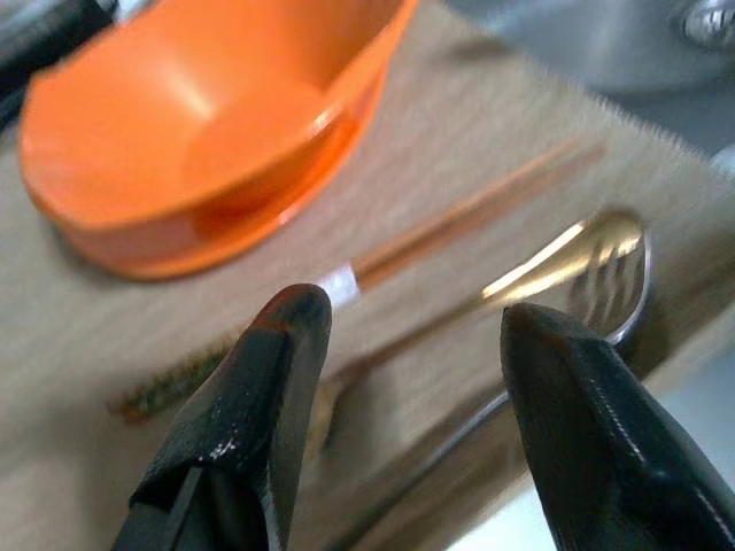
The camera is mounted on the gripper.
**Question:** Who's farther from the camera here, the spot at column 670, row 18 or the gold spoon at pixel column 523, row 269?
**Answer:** The spot at column 670, row 18, it's more distant.

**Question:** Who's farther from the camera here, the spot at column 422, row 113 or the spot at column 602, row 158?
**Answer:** The spot at column 422, row 113, it's more distant.

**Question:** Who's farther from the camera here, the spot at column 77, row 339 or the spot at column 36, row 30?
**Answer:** The spot at column 36, row 30, it's more distant.

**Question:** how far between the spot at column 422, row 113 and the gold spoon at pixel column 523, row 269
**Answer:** roughly 10.6 centimeters

